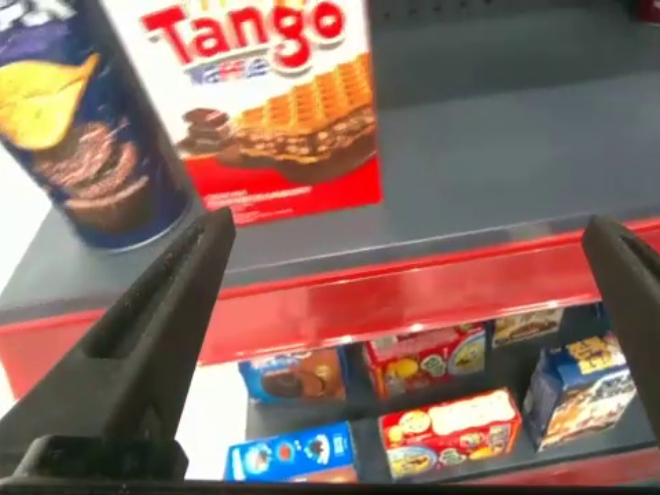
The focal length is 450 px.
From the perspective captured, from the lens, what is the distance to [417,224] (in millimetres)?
230

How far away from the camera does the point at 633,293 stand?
0.095 metres

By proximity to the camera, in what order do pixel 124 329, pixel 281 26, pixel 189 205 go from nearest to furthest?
pixel 124 329
pixel 281 26
pixel 189 205

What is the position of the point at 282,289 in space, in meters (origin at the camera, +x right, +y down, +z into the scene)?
(-0.022, 0.020, 0.218)

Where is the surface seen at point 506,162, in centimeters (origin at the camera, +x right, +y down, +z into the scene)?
(10.6, -5.1, 26.0)

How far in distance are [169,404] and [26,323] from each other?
0.175m

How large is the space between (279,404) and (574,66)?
1.562ft

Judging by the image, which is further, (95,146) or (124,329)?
(95,146)

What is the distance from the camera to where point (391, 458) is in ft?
1.455

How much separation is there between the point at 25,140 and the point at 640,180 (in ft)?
0.992

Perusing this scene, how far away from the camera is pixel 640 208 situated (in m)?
0.221

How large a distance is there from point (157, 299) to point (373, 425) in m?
0.472

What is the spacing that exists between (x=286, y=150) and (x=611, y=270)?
5.90 inches

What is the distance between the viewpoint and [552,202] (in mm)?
231

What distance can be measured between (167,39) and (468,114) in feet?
0.664

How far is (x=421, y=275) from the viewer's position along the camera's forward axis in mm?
220

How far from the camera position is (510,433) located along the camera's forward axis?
1.488 ft

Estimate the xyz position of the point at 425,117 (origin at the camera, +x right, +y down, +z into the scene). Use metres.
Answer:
(0.066, -0.089, 0.305)

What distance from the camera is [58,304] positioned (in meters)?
0.225

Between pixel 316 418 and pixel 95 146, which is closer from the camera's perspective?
pixel 95 146

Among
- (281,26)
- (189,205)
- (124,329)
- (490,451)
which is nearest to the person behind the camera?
(124,329)

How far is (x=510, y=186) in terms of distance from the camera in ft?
0.803

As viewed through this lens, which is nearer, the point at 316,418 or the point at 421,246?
the point at 421,246
